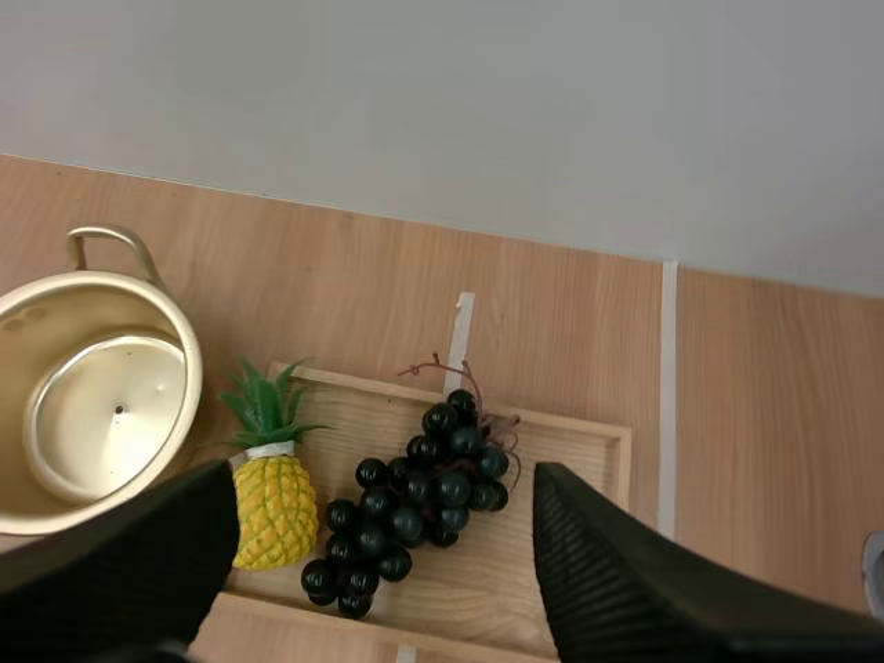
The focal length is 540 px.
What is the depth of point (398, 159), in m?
0.384
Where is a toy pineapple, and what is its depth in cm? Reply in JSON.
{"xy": [274, 491], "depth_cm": 31.2}
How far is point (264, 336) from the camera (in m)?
0.415
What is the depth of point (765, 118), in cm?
29.7
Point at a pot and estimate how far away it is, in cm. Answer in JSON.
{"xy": [100, 351], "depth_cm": 40.0}
